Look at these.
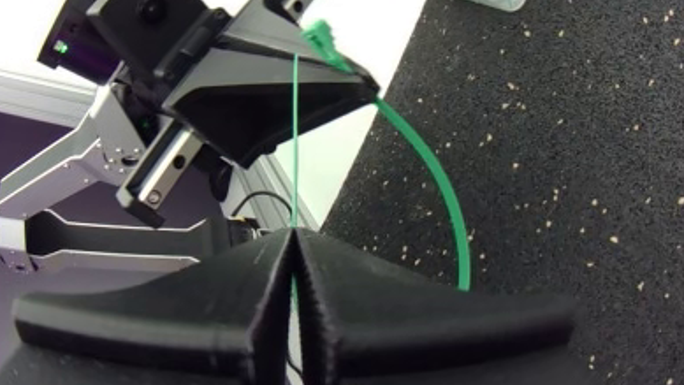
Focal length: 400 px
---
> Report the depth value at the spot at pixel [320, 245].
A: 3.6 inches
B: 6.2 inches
A: 3.6 inches
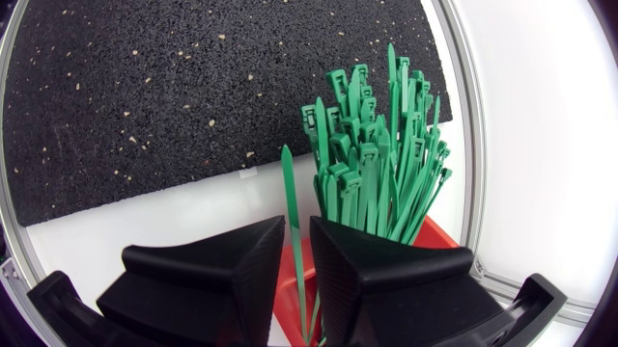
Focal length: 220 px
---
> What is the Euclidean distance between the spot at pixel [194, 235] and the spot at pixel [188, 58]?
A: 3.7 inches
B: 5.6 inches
B: 5.6 inches
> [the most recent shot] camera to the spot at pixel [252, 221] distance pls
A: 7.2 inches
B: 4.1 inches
A: 7.2 inches
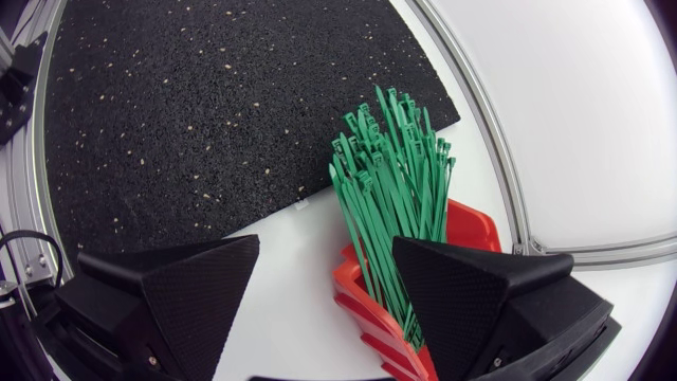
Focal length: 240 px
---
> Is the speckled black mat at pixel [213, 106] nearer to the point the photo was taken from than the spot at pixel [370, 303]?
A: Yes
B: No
B: No
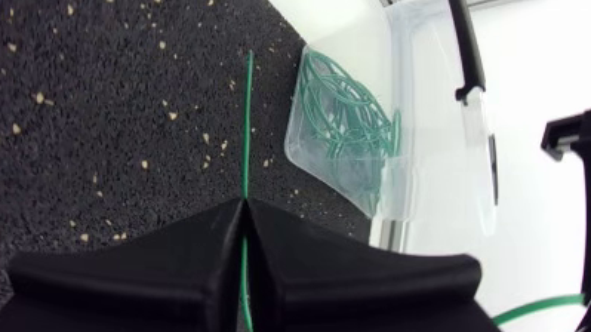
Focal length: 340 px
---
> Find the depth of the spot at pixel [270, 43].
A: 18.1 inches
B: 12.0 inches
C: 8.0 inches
B: 12.0 inches
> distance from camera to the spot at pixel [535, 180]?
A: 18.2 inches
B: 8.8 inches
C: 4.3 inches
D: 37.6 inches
A: 18.2 inches
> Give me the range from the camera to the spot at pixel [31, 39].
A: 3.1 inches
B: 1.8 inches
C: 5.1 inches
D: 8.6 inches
C: 5.1 inches
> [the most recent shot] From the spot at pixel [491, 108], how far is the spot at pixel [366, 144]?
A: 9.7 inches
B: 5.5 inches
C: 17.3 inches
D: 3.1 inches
C: 17.3 inches
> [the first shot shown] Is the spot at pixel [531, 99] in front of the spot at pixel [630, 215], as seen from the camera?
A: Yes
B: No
B: No
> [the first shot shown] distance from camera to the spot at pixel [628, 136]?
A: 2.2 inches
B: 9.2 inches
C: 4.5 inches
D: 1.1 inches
B: 9.2 inches
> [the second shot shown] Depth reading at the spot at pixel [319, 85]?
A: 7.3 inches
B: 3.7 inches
A: 7.3 inches
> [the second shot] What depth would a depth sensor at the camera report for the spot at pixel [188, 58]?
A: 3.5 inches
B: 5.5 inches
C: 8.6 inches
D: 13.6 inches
B: 5.5 inches
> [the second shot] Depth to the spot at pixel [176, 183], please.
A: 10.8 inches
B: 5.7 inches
B: 5.7 inches
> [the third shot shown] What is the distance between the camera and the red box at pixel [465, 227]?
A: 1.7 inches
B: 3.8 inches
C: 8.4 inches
C: 8.4 inches
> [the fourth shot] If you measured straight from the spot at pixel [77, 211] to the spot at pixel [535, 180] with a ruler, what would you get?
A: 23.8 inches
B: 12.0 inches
A: 23.8 inches
